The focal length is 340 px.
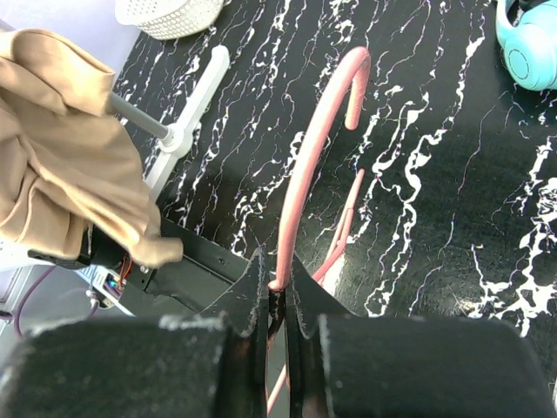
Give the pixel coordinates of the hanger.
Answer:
(298,174)

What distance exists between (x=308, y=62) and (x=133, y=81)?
1.409 ft

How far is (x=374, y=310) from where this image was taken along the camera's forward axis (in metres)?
0.386

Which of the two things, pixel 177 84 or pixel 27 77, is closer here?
pixel 27 77

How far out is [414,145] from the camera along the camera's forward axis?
41.5 centimetres

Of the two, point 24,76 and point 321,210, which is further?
point 321,210

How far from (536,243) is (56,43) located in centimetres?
51.6

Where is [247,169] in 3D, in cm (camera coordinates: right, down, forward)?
(-5.3, -6.7, 52.7)

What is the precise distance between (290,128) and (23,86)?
321mm

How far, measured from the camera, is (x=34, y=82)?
0.339m

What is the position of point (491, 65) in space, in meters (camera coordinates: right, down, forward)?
(0.247, -0.173, 0.398)

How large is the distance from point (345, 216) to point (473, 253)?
147 millimetres

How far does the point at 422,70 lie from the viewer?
0.437 meters

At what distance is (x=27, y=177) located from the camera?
1.195 feet

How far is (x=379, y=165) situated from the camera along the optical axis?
42.9cm

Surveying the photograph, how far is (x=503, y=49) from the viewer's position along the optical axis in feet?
1.221

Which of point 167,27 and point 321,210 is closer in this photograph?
point 321,210

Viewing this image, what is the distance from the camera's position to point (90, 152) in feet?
1.403
